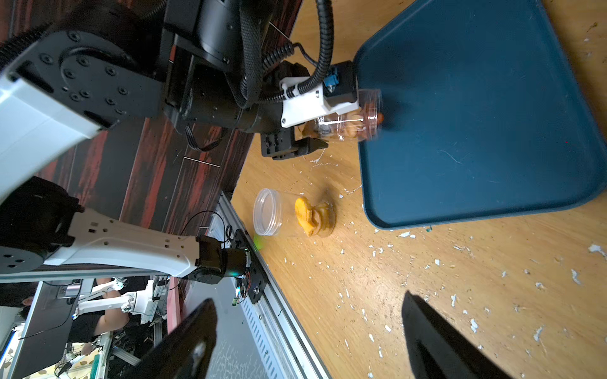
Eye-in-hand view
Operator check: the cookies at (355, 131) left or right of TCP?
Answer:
Right.
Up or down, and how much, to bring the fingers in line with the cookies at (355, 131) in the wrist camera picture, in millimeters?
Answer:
Up by 28mm.
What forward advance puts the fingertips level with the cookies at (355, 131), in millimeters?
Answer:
204mm.
